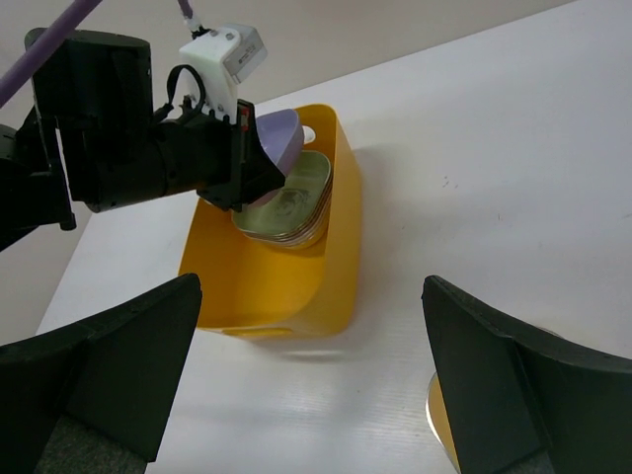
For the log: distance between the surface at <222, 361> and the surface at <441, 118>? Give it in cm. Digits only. 46.8
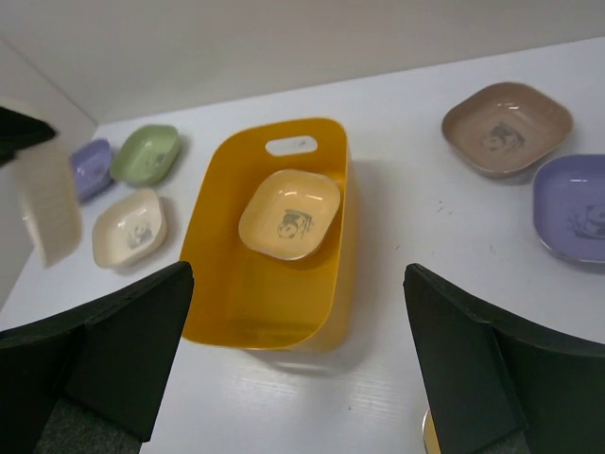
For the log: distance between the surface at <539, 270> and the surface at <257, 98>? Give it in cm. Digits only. 59.6
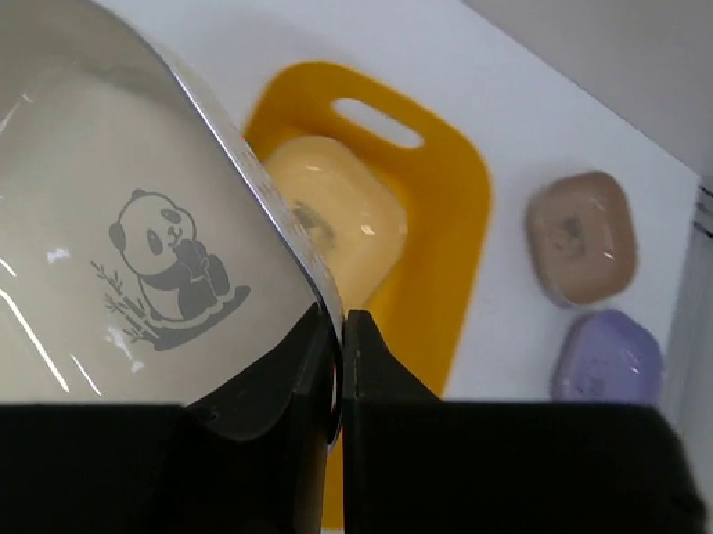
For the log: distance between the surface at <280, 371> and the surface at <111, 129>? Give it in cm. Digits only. 13.4
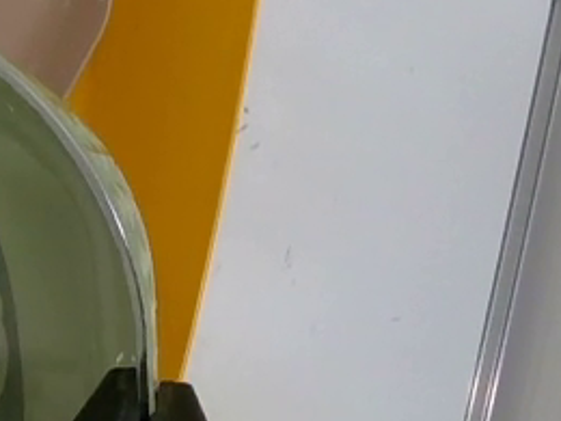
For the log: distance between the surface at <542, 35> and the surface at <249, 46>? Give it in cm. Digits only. 45.4
